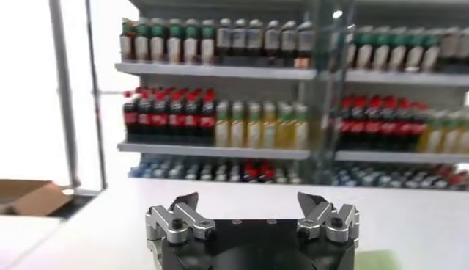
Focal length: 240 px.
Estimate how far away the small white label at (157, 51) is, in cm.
102.0
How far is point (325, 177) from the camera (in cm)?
103.1
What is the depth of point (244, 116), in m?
1.150
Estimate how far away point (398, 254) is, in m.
0.375
